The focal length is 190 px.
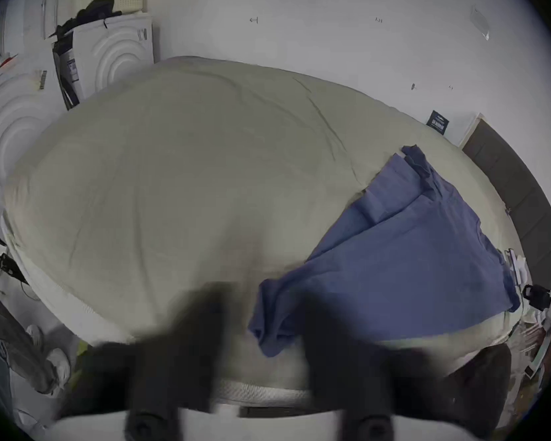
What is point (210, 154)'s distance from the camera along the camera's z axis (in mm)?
262

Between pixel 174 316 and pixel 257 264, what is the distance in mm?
95

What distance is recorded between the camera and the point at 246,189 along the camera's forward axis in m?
0.237

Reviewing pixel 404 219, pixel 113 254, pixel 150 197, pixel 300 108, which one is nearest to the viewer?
pixel 113 254

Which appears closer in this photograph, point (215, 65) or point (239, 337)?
point (239, 337)

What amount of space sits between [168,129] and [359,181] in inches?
14.00

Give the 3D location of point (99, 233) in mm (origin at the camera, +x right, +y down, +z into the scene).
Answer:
(-209, 20, 159)

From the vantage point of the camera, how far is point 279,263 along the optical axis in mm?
191

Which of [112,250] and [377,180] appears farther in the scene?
[377,180]

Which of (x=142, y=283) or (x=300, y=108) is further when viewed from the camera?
(x=300, y=108)

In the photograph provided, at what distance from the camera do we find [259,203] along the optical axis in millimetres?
228

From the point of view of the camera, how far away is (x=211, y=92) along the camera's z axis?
0.402m

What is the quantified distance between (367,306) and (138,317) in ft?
0.724

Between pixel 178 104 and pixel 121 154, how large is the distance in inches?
7.92

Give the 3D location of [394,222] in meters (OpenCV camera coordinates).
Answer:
(0.167, 0.006, 0.233)

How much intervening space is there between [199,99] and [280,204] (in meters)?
0.356

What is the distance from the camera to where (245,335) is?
145 millimetres

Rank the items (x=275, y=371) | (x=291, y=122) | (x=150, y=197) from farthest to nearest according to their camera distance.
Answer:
(x=291, y=122) → (x=150, y=197) → (x=275, y=371)

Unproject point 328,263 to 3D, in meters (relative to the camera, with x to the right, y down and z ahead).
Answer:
(0.055, 0.044, 0.185)

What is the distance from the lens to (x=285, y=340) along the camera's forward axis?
12.6cm

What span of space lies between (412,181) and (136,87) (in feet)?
2.714

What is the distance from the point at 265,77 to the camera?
22.59 inches

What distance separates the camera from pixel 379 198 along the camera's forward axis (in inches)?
10.74
